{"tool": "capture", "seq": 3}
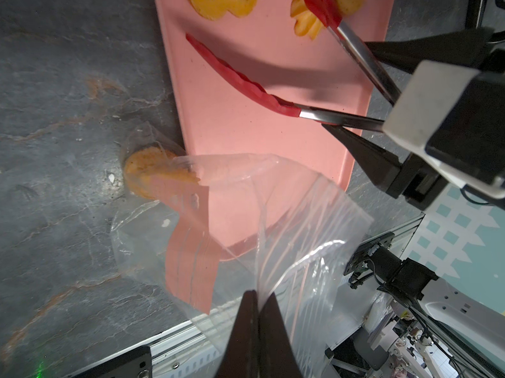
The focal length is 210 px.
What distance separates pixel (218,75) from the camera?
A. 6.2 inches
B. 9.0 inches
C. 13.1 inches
A
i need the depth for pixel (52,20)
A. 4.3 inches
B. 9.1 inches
A
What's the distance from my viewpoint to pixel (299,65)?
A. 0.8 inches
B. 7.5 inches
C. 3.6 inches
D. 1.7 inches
B
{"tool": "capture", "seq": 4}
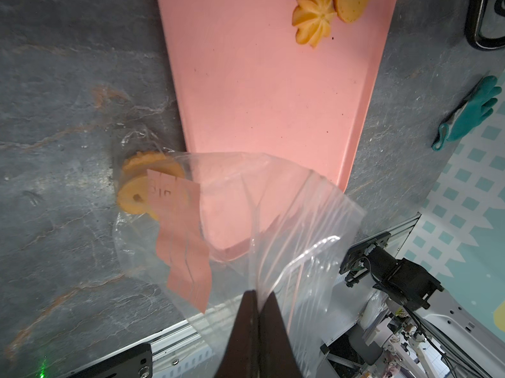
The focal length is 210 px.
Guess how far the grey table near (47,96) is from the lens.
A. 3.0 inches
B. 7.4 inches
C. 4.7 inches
C
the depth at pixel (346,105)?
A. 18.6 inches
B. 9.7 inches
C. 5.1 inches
B
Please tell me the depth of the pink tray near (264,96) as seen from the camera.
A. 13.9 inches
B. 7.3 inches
B
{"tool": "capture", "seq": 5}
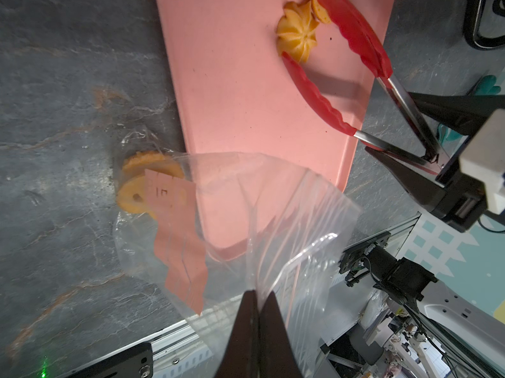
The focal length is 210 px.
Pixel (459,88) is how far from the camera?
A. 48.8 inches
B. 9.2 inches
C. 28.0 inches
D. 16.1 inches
D
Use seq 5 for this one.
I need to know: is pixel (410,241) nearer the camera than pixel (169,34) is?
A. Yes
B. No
B
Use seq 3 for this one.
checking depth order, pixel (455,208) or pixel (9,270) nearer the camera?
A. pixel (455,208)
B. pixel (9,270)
B
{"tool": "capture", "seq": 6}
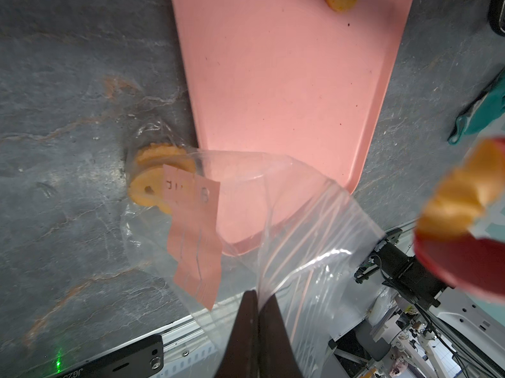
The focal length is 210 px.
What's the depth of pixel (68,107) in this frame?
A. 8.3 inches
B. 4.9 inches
B
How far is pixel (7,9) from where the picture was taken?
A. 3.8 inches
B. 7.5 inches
A
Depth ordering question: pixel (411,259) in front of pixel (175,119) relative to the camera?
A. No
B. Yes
A
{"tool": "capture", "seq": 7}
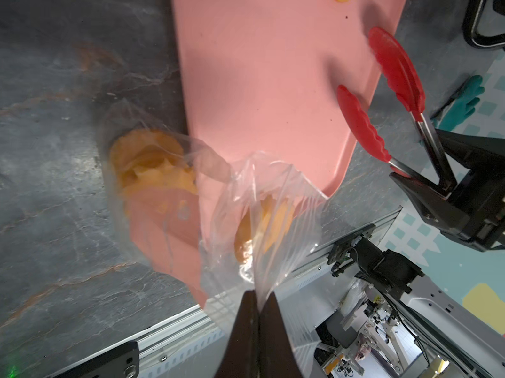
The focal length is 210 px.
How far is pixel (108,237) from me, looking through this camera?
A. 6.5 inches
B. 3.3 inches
A
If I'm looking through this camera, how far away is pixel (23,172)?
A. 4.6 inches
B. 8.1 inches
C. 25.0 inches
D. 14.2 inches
A
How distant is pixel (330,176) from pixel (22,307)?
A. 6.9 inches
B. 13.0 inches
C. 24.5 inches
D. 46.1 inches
B
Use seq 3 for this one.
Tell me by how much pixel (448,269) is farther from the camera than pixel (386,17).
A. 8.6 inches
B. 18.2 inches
B
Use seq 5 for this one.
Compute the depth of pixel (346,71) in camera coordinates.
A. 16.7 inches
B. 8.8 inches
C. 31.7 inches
B
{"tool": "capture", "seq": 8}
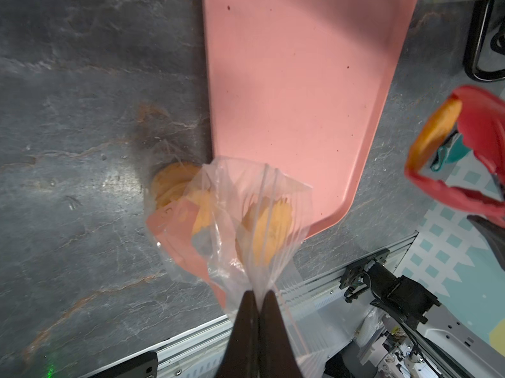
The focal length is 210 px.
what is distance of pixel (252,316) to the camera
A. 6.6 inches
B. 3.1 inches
B
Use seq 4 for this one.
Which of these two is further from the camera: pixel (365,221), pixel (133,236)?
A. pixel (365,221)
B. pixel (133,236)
A
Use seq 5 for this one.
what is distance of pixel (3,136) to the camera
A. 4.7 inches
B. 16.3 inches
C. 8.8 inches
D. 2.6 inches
A
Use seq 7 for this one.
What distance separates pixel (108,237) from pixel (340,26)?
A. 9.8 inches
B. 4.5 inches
A
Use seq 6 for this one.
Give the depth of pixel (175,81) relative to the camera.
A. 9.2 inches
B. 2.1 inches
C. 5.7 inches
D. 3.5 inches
C
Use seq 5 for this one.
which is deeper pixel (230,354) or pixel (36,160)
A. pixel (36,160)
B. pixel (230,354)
A
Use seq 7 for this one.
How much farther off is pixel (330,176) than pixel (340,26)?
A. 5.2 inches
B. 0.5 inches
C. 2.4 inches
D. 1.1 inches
A
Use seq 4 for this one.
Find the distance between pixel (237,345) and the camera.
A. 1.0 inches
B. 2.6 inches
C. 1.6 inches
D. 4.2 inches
B
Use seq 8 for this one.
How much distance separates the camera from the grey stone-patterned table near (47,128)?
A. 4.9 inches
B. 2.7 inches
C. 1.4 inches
A
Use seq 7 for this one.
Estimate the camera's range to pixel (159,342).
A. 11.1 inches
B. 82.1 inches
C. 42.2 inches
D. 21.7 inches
A
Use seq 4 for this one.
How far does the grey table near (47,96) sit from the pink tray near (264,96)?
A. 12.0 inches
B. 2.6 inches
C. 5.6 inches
C
